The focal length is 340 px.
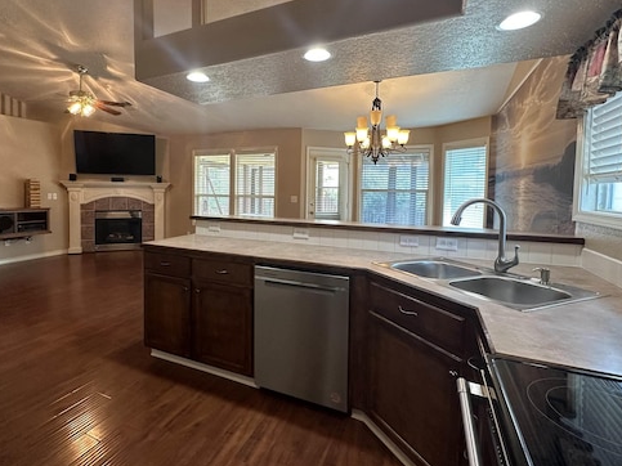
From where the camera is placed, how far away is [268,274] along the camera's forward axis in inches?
84.1

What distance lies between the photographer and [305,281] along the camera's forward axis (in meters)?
2.05

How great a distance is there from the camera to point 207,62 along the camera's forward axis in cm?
188

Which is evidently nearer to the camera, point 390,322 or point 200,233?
point 390,322

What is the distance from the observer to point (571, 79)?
1855 mm

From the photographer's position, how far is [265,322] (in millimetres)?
2175

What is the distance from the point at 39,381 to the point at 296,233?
2.07 metres

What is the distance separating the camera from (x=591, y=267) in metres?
2.00

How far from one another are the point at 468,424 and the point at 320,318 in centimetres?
117

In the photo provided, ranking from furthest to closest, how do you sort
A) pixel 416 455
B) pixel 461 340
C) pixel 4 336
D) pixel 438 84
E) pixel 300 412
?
pixel 438 84, pixel 4 336, pixel 300 412, pixel 416 455, pixel 461 340

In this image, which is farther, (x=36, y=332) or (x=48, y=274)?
(x=48, y=274)

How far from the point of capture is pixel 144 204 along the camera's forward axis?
6838 mm

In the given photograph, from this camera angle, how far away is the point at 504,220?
74.9 inches

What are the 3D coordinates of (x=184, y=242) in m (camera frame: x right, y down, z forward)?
(-1.01, 0.07, 2.61)

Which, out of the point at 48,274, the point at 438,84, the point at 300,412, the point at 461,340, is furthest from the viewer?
the point at 48,274

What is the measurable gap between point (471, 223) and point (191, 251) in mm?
4006

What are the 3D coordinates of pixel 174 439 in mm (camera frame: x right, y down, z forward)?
(-732, 1079, 1828)

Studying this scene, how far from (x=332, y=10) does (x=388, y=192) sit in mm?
4916

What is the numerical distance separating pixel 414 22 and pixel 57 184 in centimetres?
697

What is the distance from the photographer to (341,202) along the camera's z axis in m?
6.43

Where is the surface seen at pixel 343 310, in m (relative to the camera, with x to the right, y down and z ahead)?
(0.16, 0.42, 1.98)

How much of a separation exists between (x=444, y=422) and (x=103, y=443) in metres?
1.66

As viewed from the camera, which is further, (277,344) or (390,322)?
(277,344)
